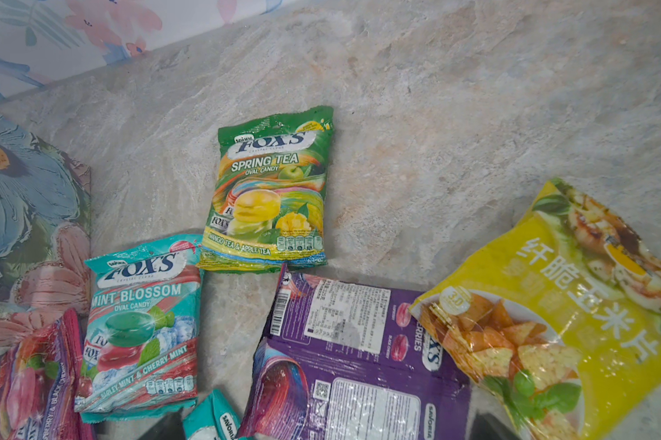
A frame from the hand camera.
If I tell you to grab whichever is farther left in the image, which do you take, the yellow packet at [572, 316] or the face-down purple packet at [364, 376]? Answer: the face-down purple packet
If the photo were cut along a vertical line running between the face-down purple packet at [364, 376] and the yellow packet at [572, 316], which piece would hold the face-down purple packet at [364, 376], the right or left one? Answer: left
